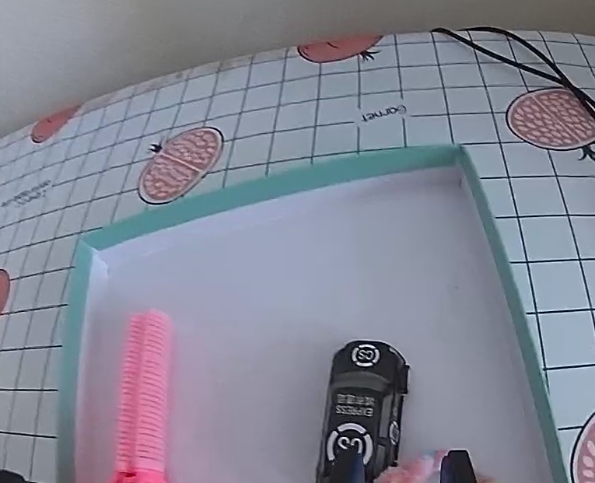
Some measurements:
the depth at the pink ribbed hair roller @ (145, 393)?
(1) 7.7 cm (2) 12.9 cm (3) 21.6 cm
(3) 21.6 cm

Need depth of pixel (181, 63) from the camera.
(1) 24.6 cm (2) 47.3 cm
(2) 47.3 cm

Tell me the distance from the viewpoint to the black toy car @ (364, 408).
(1) 17.7 cm (2) 28.4 cm
(1) 17.7 cm

How far is pixel (347, 143) from where the picture was taken?
(1) 30.6 cm (2) 21.3 cm (3) 62.9 cm (4) 43.9 cm
(1) 30.6 cm

Looking at this photo, what's the depth of the teal-rimmed white tray @ (512, 288)?
(1) 41.7 cm (2) 8.7 cm (3) 3.9 cm (4) 19.0 cm
(4) 19.0 cm

Estimate how far from the lens pixel (475, 210) is.
(1) 14.0 cm (2) 23.7 cm
(2) 23.7 cm

